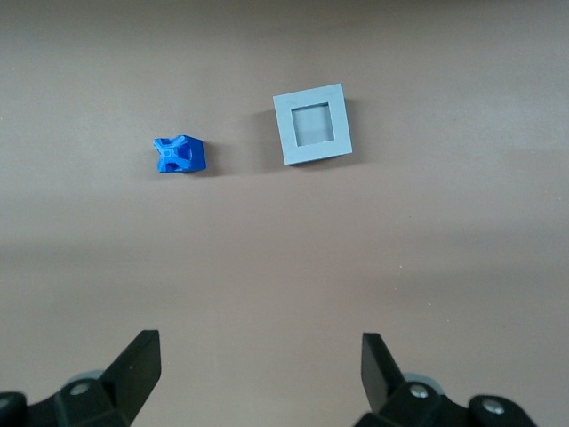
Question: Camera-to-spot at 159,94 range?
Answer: 52.8cm

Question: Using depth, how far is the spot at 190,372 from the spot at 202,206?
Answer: 28.5cm

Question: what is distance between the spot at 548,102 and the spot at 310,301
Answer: 47.4cm

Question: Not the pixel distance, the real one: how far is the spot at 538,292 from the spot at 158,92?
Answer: 67.9cm

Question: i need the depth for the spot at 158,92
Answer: 52.8cm

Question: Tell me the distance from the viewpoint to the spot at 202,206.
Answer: 54.7cm

